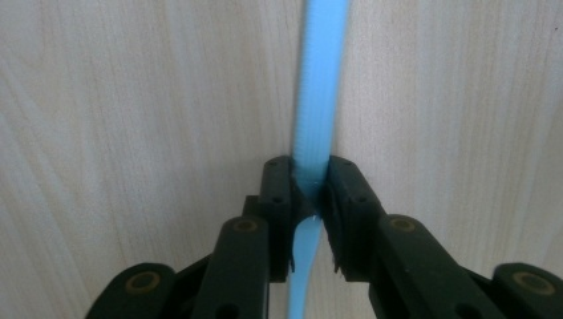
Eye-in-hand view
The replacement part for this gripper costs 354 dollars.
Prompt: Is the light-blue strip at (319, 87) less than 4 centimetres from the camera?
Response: No

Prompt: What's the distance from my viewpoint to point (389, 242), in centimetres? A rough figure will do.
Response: The distance between the lens and point (389, 242) is 6 centimetres.

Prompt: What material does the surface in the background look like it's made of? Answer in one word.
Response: Wood

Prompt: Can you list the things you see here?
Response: I can see a long light-blue strip, a black two-fingered gripper and a pale wood-grain surface.

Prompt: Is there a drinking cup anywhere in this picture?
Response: No, there is no drinking cup in view.

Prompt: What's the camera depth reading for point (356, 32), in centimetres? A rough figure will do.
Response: Relative to the camera, point (356, 32) sits at a depth of 10 centimetres.

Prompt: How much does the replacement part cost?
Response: The replacement part costs 354 dollars.

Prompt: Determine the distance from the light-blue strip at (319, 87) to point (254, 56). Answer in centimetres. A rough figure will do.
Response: Point (254, 56) lies at a distance from the light-blue strip at (319, 87) of about 3 centimetres.

